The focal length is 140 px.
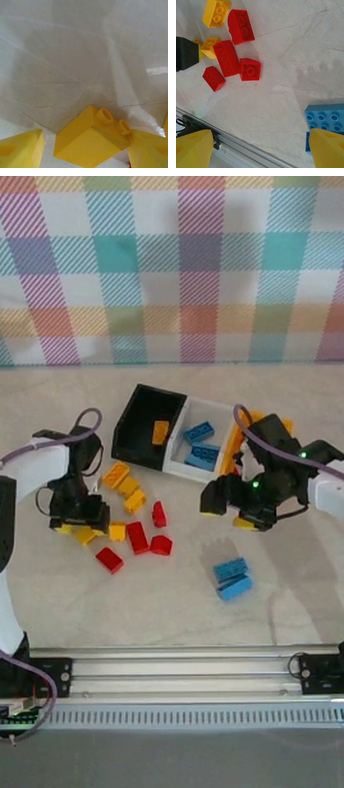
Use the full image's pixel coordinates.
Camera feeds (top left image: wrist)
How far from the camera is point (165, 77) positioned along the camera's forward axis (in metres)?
0.074

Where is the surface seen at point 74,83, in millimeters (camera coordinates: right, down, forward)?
(-5, 0, 74)

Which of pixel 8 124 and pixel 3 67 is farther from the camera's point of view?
pixel 8 124

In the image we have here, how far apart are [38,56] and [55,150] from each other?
6.1cm

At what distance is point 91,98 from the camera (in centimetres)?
8.0

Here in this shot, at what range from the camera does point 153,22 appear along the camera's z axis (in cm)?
5.8

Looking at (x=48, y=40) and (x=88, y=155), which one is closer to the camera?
(x=48, y=40)

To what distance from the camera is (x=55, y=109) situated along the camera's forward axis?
0.276ft

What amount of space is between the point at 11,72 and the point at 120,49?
0.055 meters

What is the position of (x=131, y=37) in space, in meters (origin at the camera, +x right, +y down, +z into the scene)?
(0.021, -0.021, 0.062)

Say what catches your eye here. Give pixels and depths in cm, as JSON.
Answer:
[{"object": "yellow brick", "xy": [91, 140], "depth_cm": 7.8}]

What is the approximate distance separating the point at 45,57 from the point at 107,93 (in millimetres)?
39

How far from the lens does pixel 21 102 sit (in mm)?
80

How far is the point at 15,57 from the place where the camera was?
0.065m

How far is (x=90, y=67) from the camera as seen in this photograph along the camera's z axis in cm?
6.9

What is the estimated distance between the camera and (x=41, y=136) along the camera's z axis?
0.087 meters

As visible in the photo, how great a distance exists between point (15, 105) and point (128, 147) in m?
0.076

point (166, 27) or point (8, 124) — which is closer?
point (166, 27)
